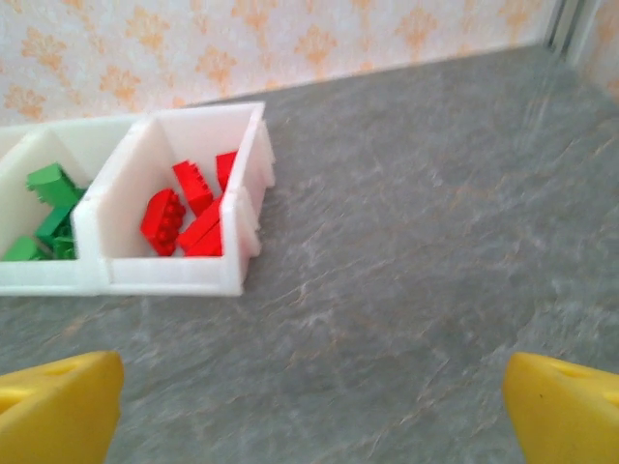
Q1. I'd like the distance from the camera to the red lego located at (x=162, y=222). No need to be exact. Write numbers in words.
A1. thirty-three centimetres

Q2. I'd like the distance from the camera to the green brick located at (x=24, y=248). No need to be exact. Write numbers in words.
A2. thirty-three centimetres

Q3. Is the green brick located at (x=24, y=248) to the gripper's left or to its right?
A3. left

